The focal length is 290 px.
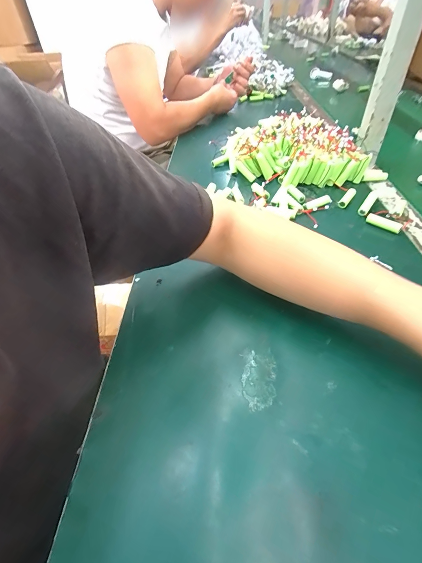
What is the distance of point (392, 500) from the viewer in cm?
21.9

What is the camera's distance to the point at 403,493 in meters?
0.222

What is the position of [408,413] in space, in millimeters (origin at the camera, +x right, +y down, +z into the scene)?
(177, 118, 264)

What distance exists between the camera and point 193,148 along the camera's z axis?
0.779 metres

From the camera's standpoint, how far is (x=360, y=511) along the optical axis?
215 millimetres

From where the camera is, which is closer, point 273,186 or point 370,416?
point 370,416

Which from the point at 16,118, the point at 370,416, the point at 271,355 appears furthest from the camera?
the point at 271,355

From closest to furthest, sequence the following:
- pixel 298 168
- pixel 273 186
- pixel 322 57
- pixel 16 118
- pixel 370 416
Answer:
pixel 16 118 < pixel 370 416 < pixel 298 168 < pixel 273 186 < pixel 322 57

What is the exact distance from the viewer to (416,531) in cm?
20.6

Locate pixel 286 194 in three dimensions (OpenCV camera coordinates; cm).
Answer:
(13.6, -15.8, 53.3)

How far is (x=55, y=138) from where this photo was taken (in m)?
0.182

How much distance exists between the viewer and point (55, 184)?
0.189 m

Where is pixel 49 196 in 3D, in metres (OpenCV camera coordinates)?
(-0.104, -0.055, 0.190)

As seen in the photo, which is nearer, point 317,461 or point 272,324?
point 317,461

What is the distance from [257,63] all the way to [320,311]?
1267 mm

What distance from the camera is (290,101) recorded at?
3.667ft

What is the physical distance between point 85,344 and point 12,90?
0.213 m

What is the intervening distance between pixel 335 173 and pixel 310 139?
105 mm

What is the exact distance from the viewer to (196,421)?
0.879ft

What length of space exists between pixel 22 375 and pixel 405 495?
1.015 ft

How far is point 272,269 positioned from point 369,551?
8.94 inches

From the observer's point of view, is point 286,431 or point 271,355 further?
point 271,355

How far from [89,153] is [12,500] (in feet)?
1.004
